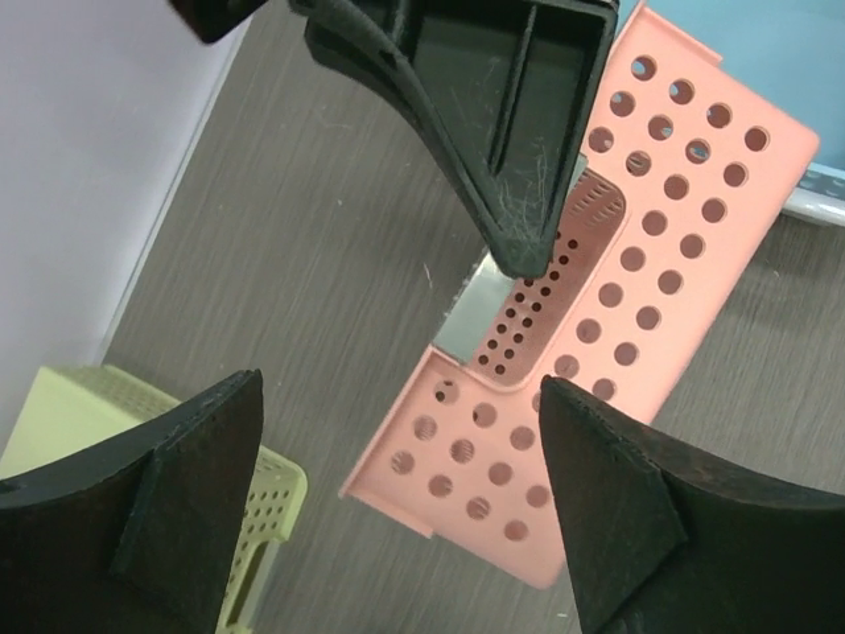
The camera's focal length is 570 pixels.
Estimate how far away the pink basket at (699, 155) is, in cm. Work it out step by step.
Real size ≈ 19.1 cm
Edge pixels: (446, 537), (727, 77)
Size in pixels = √((727 - 446)² + (537 - 77)²) = 539 px
Depth = focal length · real size / size in pixels = 570 · 19.1 / 539 = 20.2 cm
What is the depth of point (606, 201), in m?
0.203
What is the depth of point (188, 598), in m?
0.101
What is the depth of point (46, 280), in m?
0.573
